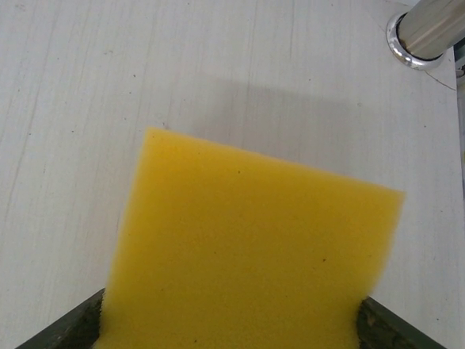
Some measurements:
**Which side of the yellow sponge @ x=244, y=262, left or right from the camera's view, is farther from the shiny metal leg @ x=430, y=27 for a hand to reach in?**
left

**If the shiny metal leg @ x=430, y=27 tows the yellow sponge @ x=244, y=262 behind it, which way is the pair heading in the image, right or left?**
right

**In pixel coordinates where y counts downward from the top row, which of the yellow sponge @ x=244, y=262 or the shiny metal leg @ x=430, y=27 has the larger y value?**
the yellow sponge

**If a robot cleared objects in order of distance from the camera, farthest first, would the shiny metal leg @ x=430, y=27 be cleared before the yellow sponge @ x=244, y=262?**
yes

